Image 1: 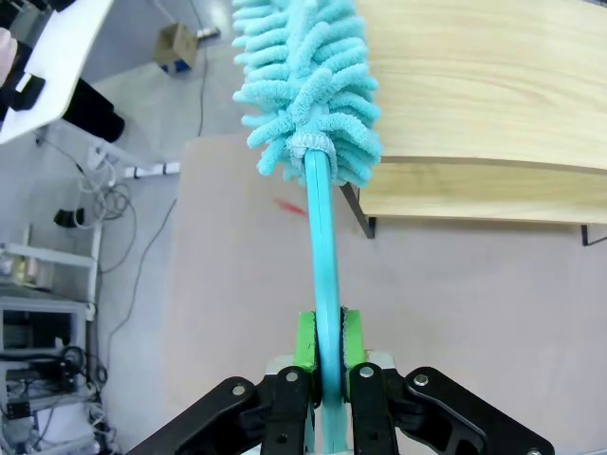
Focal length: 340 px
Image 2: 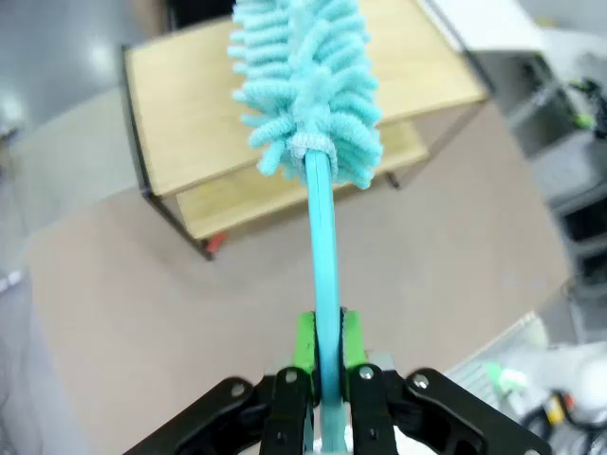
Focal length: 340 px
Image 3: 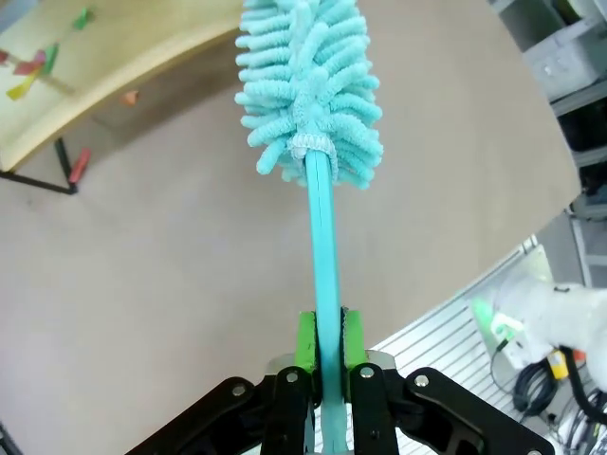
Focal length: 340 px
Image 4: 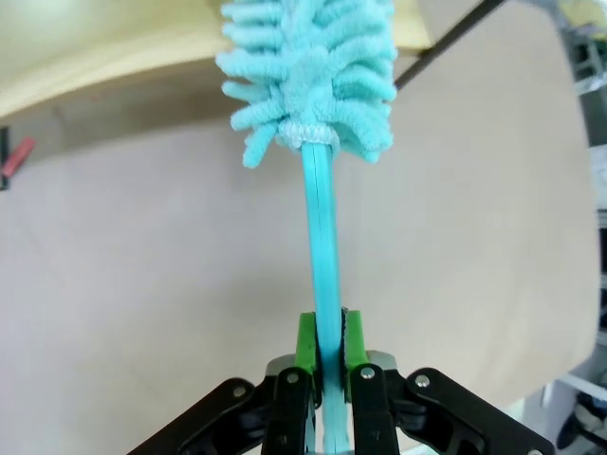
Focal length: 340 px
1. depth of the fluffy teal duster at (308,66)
0.120 m
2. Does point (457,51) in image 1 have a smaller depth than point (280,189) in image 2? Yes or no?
Yes
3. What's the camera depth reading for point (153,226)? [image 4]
0.309 m
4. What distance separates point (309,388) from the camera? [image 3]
0.101 m
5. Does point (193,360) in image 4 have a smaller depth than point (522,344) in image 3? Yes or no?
Yes
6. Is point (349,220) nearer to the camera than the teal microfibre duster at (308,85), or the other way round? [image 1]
The teal microfibre duster at (308,85)
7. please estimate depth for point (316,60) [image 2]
0.133 m
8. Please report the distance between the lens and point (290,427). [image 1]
0.083 m
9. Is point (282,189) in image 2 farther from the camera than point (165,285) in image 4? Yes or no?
Yes
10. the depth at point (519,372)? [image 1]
0.466 m
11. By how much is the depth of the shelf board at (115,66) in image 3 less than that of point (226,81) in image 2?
0.054 m
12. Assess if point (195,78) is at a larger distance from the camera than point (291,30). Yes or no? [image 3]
Yes
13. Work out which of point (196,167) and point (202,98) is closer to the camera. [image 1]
Point (196,167)
